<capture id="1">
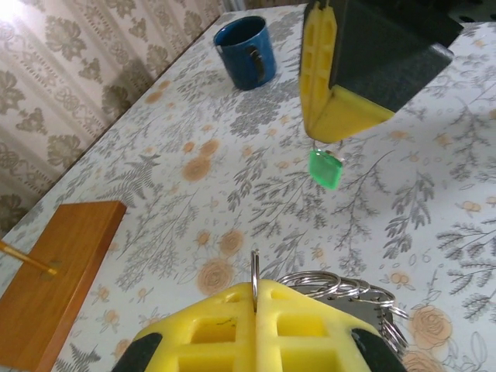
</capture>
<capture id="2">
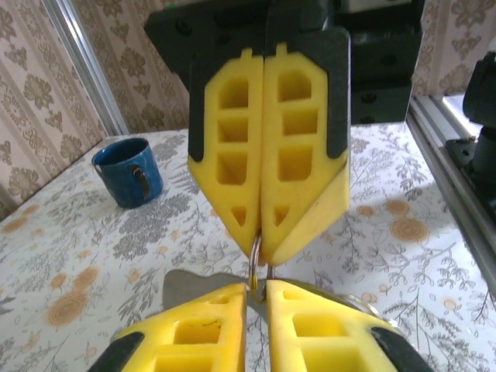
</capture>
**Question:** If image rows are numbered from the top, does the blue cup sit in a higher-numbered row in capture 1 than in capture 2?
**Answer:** no

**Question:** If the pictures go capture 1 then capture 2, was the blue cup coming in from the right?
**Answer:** yes

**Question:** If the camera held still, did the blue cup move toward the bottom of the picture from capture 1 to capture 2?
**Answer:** yes

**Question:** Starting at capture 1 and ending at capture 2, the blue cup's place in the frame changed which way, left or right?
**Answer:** left

